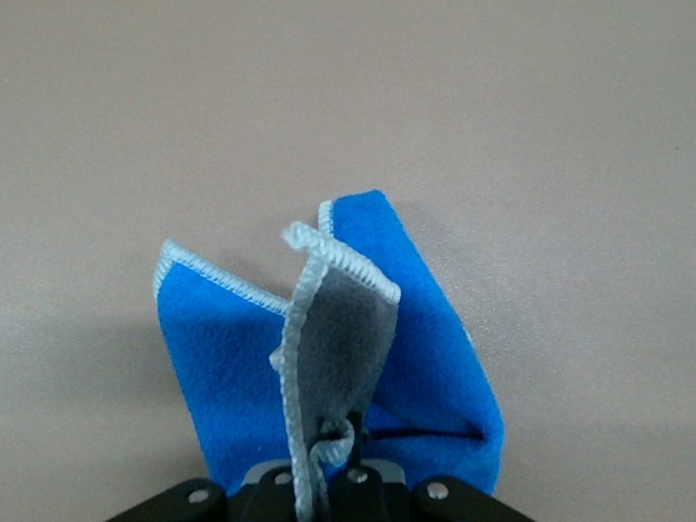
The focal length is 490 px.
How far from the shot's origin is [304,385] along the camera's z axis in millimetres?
122

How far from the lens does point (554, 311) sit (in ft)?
0.636

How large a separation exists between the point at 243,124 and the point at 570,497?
0.203 m

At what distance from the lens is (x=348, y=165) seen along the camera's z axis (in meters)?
0.207

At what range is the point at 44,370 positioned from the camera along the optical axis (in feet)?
0.655

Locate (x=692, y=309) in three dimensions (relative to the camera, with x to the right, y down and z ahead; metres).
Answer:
(0.141, 0.020, 0.191)

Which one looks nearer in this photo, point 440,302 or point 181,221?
point 440,302

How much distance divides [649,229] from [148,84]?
22.5cm

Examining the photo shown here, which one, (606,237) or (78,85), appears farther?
(78,85)

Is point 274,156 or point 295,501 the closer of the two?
point 295,501

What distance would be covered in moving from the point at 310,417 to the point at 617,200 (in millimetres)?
158

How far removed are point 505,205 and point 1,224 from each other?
0.214 metres

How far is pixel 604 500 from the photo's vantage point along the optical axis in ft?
0.599

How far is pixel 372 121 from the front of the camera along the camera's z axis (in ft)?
0.685

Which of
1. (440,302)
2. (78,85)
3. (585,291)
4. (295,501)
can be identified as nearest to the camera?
(295,501)

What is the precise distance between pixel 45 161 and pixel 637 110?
0.848 ft

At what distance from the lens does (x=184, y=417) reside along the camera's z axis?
0.194 meters

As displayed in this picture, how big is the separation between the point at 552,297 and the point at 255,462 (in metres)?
0.131

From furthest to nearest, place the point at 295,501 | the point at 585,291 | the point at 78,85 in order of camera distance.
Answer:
the point at 78,85, the point at 585,291, the point at 295,501

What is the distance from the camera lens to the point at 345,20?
0.216 meters

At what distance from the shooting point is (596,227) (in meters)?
0.198

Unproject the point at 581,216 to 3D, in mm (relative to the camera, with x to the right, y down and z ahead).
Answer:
(98, -19, 199)

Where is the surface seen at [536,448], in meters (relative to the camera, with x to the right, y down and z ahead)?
(0.074, 0.074, 0.186)
